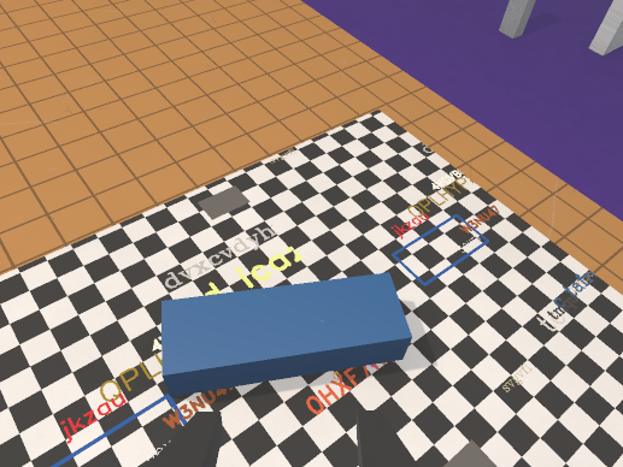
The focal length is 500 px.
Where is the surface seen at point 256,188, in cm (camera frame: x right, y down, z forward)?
(-2.8, -2.2, 25.1)

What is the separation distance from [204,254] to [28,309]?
7.1 cm

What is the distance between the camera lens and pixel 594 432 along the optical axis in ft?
0.586

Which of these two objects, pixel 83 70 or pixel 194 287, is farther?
pixel 83 70

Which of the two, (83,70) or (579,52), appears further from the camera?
(579,52)

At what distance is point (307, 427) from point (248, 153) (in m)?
0.151

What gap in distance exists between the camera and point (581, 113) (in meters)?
1.581

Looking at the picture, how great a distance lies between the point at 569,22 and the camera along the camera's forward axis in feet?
6.529

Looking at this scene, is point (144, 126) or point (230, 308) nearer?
point (230, 308)

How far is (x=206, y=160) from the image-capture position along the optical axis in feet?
0.869

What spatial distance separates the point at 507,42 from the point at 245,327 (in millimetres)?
1971

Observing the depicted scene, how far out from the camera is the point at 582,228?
0.818ft

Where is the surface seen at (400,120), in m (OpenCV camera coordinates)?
(0.053, -0.067, 0.298)

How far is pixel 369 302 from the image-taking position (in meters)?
0.189

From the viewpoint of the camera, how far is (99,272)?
0.697ft

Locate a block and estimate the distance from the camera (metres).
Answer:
[281, 332], 0.179 metres

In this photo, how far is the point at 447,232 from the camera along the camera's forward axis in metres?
0.239

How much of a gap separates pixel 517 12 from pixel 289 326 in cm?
197.1
